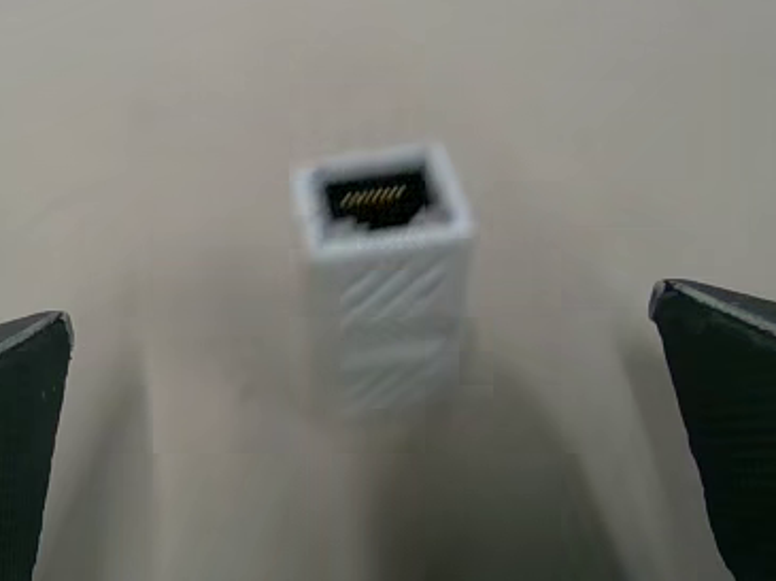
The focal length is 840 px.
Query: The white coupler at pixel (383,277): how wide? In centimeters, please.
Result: 2 centimeters
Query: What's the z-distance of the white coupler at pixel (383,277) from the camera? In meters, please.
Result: 0.10 meters
